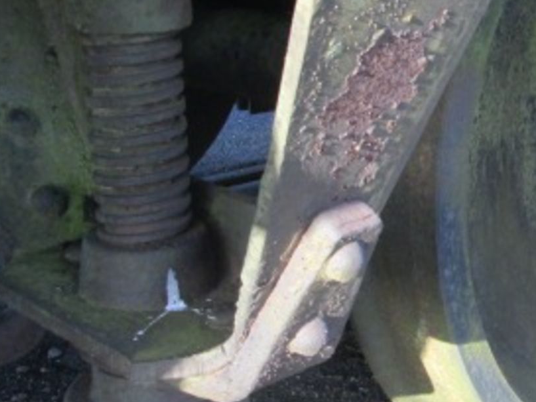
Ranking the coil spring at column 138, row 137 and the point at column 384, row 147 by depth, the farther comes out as the coil spring at column 138, row 137.
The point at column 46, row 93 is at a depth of 220.8 cm.
